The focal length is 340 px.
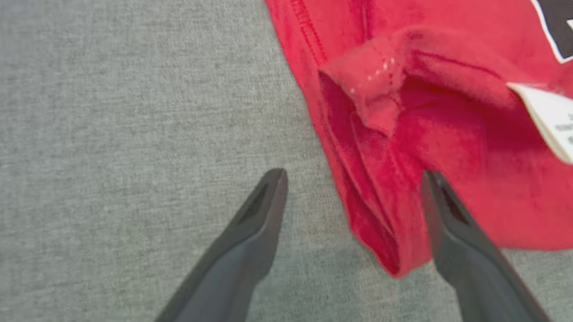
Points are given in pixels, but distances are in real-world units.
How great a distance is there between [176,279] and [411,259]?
3.30 inches

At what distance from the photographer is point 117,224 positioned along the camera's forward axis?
12.7cm

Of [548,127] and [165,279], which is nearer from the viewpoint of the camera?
[548,127]

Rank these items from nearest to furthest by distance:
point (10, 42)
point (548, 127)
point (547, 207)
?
1. point (548, 127)
2. point (547, 207)
3. point (10, 42)

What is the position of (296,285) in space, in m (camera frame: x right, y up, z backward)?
(0.004, -0.045, -0.122)

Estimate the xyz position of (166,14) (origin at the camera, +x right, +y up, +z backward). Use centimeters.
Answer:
(-5.0, 6.3, -15.0)

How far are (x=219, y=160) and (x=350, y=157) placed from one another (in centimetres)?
5.0

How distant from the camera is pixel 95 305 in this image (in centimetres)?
12.0

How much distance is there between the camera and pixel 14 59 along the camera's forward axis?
0.14 metres

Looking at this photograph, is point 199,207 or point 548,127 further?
point 199,207

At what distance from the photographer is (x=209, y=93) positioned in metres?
0.14

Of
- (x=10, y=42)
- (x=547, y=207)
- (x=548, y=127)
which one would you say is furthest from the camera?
(x=10, y=42)

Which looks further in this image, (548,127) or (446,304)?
(446,304)

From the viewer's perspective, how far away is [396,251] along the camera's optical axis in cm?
11.9

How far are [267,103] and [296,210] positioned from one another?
0.05 m

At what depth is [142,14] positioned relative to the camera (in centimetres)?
15.0

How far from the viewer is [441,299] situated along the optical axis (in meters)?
0.12

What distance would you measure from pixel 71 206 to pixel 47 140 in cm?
2.7

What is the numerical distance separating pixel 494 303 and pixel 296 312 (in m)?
0.08

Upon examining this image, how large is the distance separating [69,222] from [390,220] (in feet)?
0.37

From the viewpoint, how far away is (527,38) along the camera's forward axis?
149 millimetres

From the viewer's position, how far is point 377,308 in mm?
121

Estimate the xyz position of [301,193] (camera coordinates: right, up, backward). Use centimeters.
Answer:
(0.6, -1.2, -13.0)
